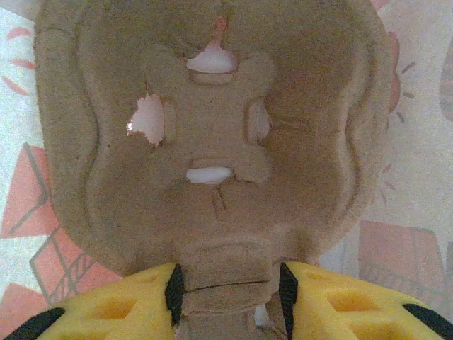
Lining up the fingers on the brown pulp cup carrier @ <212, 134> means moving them 0.7 centimeters to the left and 3.7 centimeters up.
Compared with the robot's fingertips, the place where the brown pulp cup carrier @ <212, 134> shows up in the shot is higher.
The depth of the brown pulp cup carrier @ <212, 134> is 11.3 centimeters.
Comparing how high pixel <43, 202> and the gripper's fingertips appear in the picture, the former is higher.
